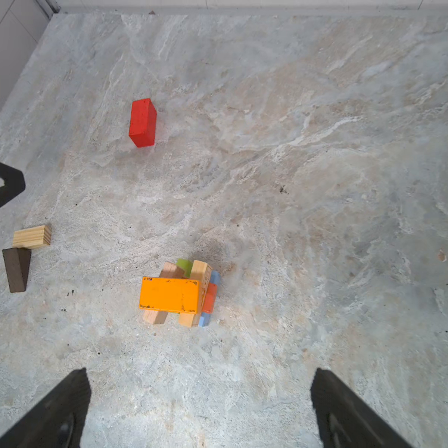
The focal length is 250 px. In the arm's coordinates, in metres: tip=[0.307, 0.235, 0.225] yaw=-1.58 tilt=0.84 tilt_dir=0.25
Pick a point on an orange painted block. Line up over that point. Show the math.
Orange painted block: pixel (165, 294)
Spot straight below the gripper: (247, 351)
Offset right in the picture: about -0.063 m
Offset up in the picture: about 0.050 m
Picture right, in the arm's axes = (cos(yaw), sin(yaw)) = (cos(-1.58), sin(-1.58)) = (-0.009, -1.000)
Picture up, in the arm's axes = (-sin(yaw), cos(yaw)) = (1.000, -0.009)
Move = offset right * picture right + offset up * picture up = -0.063 * (-0.009, -1.000) + 0.050 * (1.000, -0.009) = (0.051, 0.063) m
New position = tip + move = (0.307, 0.235) + (0.051, 0.063) = (0.358, 0.298) m
Length of the move = sqrt(0.051^2 + 0.063^2) = 0.081 m
Lined up before the move (within 0.02 m)? 0.081 >= 0.02, so no
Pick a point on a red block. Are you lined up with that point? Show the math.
Red block: pixel (143, 117)
Spot straight below the gripper: (247, 351)
Offset right in the picture: about -0.130 m
Offset up in the picture: about 0.308 m
Picture right, in the arm's axes = (cos(yaw), sin(yaw)) = (cos(-1.58), sin(-1.58)) = (-0.009, -1.000)
Picture up, in the arm's axes = (-sin(yaw), cos(yaw)) = (1.000, -0.009)
Move = offset right * picture right + offset up * picture up = -0.130 * (-0.009, -1.000) + 0.308 * (1.000, -0.009) = (0.309, 0.127) m
New position = tip + move = (0.307, 0.235) + (0.309, 0.127) = (0.616, 0.362) m
Length of the move = sqrt(0.309^2 + 0.127^2) = 0.334 m
Lined up (within 0.02 m)? 0.334 >= 0.02, so no
